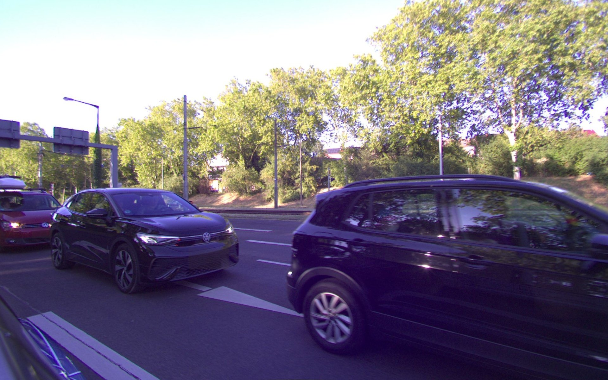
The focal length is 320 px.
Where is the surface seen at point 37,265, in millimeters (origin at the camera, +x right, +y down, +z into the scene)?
(-6157, 1745, 7434)

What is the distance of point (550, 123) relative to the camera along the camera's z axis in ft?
112

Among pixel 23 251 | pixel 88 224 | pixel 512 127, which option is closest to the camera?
pixel 88 224

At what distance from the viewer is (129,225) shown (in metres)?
5.17

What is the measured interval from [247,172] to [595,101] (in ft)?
171

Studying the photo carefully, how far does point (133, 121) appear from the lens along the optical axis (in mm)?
61645

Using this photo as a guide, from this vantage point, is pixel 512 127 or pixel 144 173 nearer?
pixel 512 127

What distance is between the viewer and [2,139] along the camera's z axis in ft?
74.5

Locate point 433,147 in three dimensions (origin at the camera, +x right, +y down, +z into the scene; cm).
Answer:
(1819, -547, 4271)

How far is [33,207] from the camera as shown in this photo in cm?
992

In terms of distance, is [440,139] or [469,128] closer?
[469,128]

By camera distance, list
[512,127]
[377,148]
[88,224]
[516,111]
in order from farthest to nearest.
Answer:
[377,148] > [512,127] > [516,111] > [88,224]

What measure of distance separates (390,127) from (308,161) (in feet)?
60.1

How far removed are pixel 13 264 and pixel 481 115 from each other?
44.0m

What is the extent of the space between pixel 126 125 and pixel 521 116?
213 feet

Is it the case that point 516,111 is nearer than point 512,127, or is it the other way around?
point 516,111

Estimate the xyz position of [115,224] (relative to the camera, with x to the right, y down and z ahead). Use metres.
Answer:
(-2.92, 0.55, 5.02)

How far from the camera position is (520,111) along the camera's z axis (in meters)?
36.6

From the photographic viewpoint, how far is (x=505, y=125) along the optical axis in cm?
3408

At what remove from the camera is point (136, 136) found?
59.8m

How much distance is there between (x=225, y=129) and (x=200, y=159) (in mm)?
12865

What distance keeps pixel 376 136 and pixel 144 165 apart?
2103 inches

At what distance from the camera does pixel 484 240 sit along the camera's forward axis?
294cm
